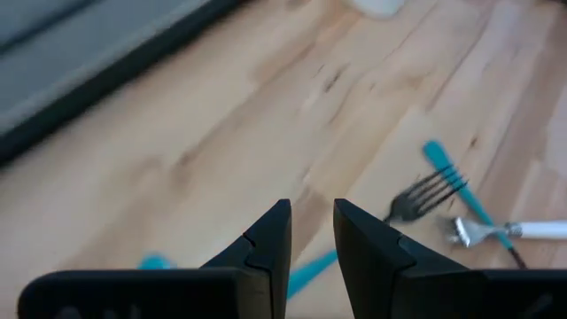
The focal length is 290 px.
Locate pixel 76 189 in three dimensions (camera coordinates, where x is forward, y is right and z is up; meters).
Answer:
(0.231, -0.170, -0.022)

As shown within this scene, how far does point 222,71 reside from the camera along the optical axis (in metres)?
0.297

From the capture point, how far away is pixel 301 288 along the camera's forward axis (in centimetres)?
21.6

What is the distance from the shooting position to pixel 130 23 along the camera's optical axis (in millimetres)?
311

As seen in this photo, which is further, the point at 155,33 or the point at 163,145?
the point at 155,33

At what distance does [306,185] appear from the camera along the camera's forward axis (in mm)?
252

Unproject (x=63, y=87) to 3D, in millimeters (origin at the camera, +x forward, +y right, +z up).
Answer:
(256, -201, 68)

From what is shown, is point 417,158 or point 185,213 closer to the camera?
point 185,213

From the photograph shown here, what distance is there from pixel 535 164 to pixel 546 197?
3.5 centimetres

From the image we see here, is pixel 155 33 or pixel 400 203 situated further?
pixel 155 33

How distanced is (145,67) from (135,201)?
0.138 m

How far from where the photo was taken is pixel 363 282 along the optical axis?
0.251ft

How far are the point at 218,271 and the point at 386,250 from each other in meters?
0.044

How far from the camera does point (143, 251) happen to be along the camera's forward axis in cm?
21.6

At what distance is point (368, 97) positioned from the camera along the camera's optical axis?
0.302 meters

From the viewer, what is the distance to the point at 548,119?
31.5 centimetres

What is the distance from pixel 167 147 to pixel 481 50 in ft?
1.257

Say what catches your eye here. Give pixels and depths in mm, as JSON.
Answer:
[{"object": "blue-handled fork", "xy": [309, 271], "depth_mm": 222}]
